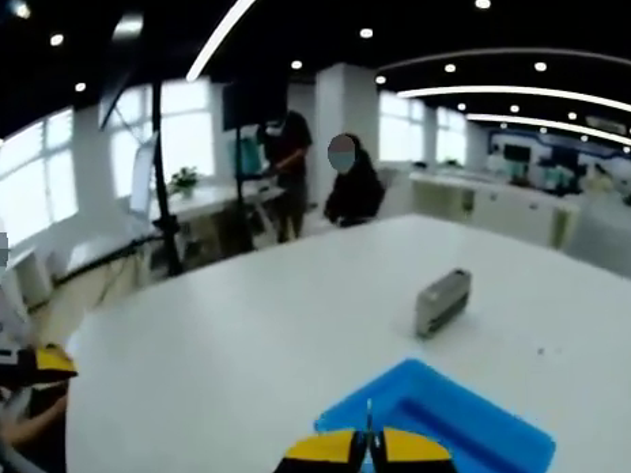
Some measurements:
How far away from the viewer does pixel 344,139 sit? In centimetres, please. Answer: Around 183 cm.
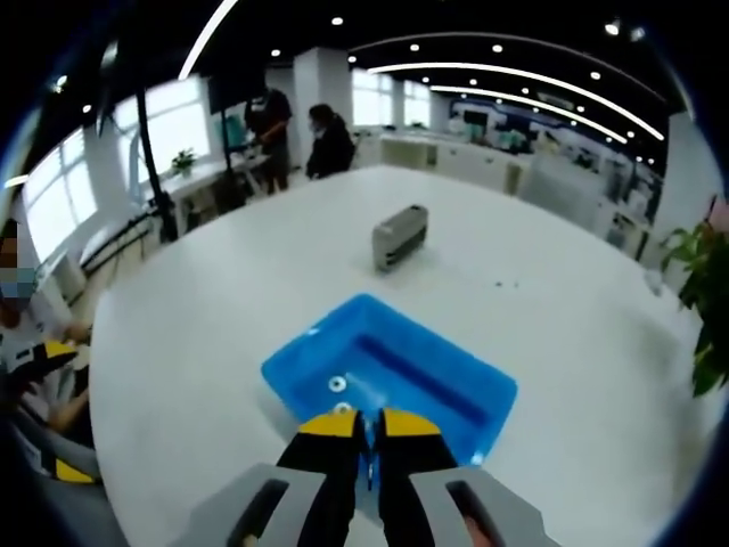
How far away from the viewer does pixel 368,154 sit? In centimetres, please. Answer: Around 265 cm.
